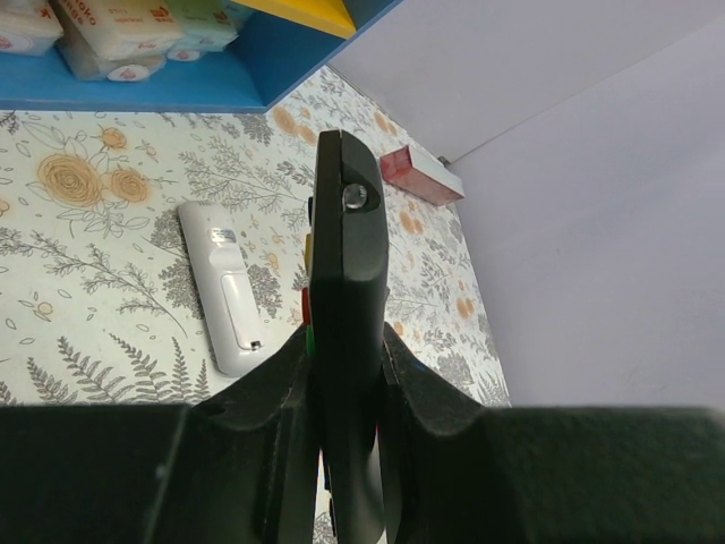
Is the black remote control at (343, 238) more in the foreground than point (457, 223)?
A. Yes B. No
A.
